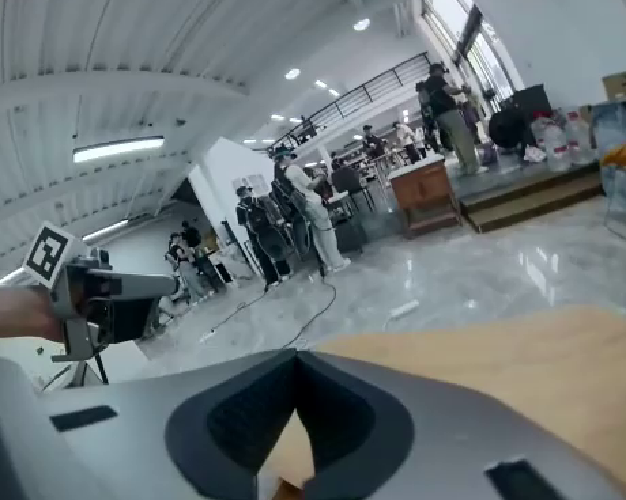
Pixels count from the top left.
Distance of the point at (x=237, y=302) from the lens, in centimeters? 313.8 centimeters or so.
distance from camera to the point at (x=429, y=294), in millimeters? Close to 1408 millimeters.
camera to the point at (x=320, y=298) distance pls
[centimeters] Around 214.2 centimeters.
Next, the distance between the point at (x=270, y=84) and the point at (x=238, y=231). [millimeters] Around 2667 millimeters, point to point.
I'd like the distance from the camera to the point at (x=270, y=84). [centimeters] Approximately 239.6 centimeters.
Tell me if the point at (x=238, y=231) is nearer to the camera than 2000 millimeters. no
